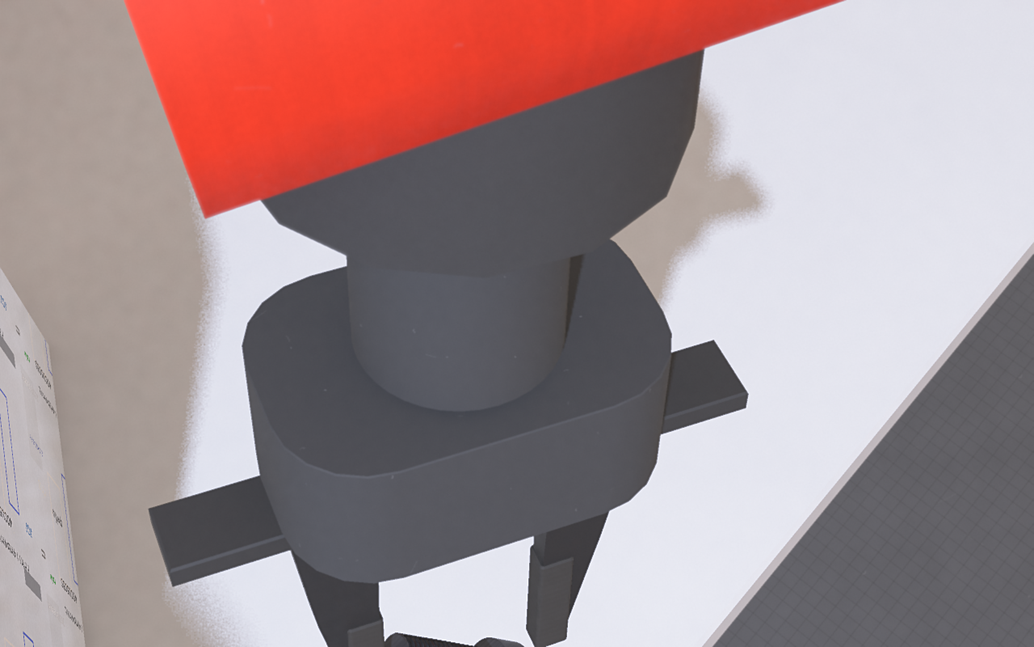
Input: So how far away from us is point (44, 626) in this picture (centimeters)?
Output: ~53.1 centimeters
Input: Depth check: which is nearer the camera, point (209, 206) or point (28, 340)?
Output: point (209, 206)
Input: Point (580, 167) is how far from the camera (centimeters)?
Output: ~27.6 centimeters
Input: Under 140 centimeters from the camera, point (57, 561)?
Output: yep
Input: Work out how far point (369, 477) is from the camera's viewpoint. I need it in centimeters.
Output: ~33.5 centimeters
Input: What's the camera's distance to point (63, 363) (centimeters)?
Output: ~62.9 centimeters
